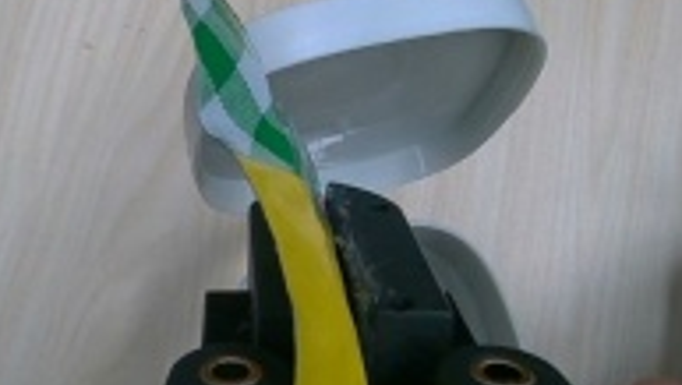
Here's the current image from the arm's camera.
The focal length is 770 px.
the surface at (178,160) z-depth = 31 cm
distant one of the surface at (376,37), the surface at (662,252) = The surface at (662,252)
the surface at (662,252) → the surface at (316,111) length = 22 cm
the surface at (100,354)/the surface at (659,312) closer to camera = The surface at (100,354)
3D dist the surface at (178,160) to the surface at (54,83) = 6 cm
the surface at (316,111) depth from viewpoint = 17 cm
distance the surface at (659,312) to the surface at (100,354) = 22 cm
